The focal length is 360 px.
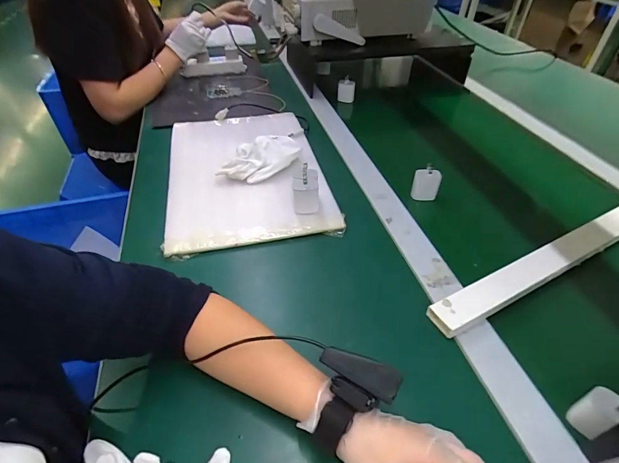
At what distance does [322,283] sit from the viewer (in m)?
0.530

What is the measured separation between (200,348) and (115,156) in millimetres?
795

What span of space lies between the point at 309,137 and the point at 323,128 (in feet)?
0.177

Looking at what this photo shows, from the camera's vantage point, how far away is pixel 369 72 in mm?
1212

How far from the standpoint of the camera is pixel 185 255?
510 millimetres

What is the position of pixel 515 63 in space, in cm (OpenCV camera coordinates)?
(65.2, -53.1, 112.2)

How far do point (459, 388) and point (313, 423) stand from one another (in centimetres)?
20.0

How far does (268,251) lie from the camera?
537 mm

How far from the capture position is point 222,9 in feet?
3.532

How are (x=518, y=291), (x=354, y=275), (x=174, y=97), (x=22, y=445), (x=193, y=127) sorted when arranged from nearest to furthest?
(x=22, y=445)
(x=518, y=291)
(x=354, y=275)
(x=193, y=127)
(x=174, y=97)

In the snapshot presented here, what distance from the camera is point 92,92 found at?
0.795 metres

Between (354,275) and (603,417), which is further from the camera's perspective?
(354,275)

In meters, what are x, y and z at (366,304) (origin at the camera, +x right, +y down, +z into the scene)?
(0.081, 0.104, 0.502)

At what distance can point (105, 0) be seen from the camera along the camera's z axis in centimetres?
80.9

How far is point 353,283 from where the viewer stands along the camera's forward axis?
0.516 metres

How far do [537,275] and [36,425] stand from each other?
0.540 meters

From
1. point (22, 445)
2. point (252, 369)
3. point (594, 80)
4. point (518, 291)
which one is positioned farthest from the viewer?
point (594, 80)

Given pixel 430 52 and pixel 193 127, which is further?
pixel 430 52

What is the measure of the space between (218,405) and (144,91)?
0.788 metres

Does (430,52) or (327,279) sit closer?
(327,279)

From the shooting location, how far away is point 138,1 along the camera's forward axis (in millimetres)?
903

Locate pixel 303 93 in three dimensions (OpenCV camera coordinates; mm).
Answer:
(-16, -372, 953)

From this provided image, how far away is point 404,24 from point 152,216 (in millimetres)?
805
